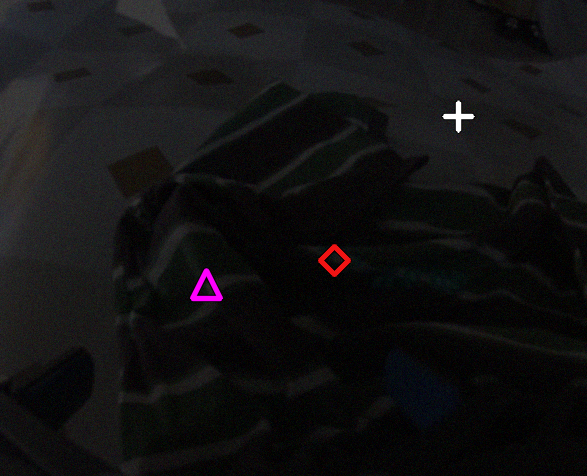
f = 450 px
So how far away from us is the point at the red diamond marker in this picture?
8.7 inches
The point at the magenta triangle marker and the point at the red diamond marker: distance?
2.6 inches
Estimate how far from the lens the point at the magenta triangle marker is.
7.4 inches
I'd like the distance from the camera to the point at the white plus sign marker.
17.1 inches
